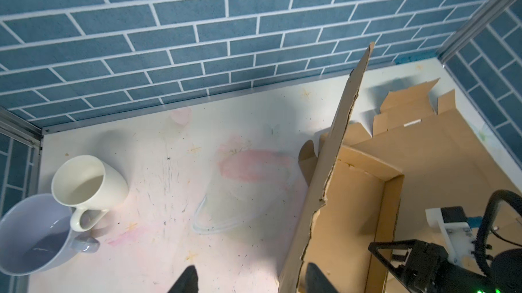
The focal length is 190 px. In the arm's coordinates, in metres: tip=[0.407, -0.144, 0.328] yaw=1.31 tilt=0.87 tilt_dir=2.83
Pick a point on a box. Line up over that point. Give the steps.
Box: at (348, 218)
Spot straight below the gripper: (237, 255)
Gap right in the image ≈ 0.238 m
Gap up in the image ≈ 0.066 m
Image right, in the arm's axes = (cos(yaw), sin(yaw)) = (cos(1.31), sin(1.31)) = (0.258, 0.966)
Image up, in the arm's axes = (-sin(yaw), cos(yaw)) = (-0.966, 0.258)
Move = gap right × image right + gap up × image up = 0.238 × (0.258, 0.966) + 0.066 × (-0.966, 0.258) = (-0.002, 0.247) m
Target = tip + move = (0.407, -0.144) + (-0.002, 0.247) = (0.405, 0.103) m
Distance to move = √((-0.002)² + 0.247²) = 0.247 m
Already lined up (within 0.02 m)? 0.247 ≥ 0.02, so no
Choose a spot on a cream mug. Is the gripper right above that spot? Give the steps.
Cream mug: at (89, 185)
Spot straight below the gripper: (237, 255)
Gap right in the image ≈ -0.292 m
Gap up in the image ≈ 0.122 m
Image right, in the arm's axes = (cos(yaw), sin(yaw)) = (cos(1.31), sin(1.31)) = (0.258, 0.966)
Image up, in the arm's axes = (-sin(yaw), cos(yaw)) = (-0.966, 0.258)
Move = gap right × image right + gap up × image up = -0.292 × (0.258, 0.966) + 0.122 × (-0.966, 0.258) = (-0.193, -0.251) m
Target = tip + move = (0.407, -0.144) + (-0.193, -0.251) = (0.214, -0.395) m
Distance to move = √((-0.193)² + (-0.251)²) = 0.317 m
Lined up (within 0.02 m)? 0.317 ≥ 0.02, so no
